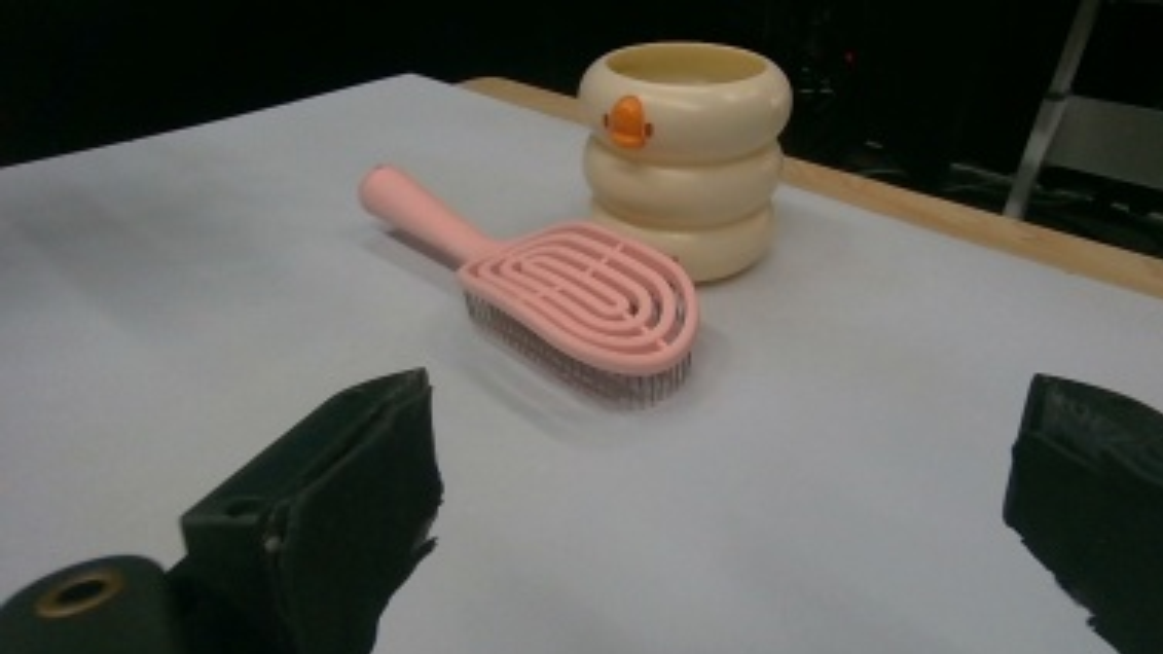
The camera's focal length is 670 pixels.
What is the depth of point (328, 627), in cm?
6.6
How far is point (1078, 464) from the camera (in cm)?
7.5
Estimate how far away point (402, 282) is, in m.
0.349
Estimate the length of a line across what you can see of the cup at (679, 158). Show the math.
Real size ≈ 9.5 cm
Edges: (586, 145), (778, 173)
Apparent size = √((778 − 586)² + (173 − 145)²) = 194 px
